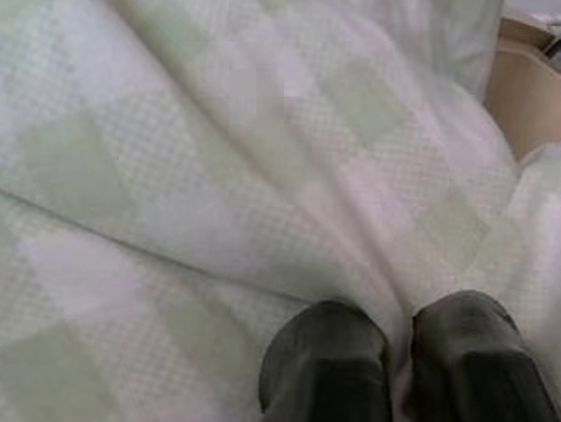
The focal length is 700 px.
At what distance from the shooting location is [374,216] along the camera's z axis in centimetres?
10.2

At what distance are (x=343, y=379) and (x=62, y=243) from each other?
42 mm

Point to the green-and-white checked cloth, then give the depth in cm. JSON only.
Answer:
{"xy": [47, 219], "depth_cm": 9.0}

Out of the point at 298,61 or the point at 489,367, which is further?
the point at 298,61

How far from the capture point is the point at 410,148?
0.111 m

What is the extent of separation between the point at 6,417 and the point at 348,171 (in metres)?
0.057

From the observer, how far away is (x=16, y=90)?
0.091 meters

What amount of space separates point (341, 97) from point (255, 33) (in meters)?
0.016

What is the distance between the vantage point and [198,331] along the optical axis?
0.087 metres

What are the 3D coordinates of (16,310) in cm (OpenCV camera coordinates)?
(-3.1, 1.2, 8.4)

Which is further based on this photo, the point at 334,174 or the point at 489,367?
the point at 334,174

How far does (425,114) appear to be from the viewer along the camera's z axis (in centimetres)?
11.7

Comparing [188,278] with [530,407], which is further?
[188,278]

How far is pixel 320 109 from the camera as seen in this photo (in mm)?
109

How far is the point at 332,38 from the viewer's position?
0.116 m

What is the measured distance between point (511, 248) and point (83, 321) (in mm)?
63

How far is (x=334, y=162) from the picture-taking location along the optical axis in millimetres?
105

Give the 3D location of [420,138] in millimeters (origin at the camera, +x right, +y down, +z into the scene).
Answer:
(23, -12, 113)
